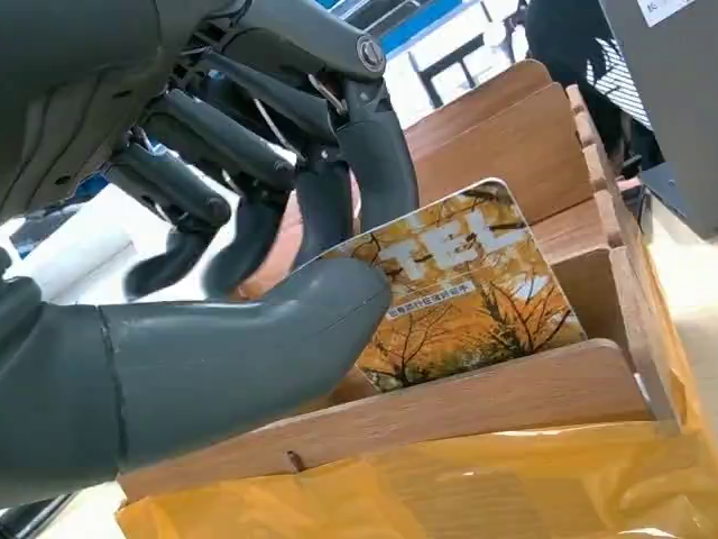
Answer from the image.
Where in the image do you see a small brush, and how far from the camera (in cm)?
The camera can't see the small brush from here.
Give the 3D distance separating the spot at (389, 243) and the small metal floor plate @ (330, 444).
There isn't a small metal floor plate in this view.
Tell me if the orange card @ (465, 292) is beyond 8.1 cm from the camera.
yes
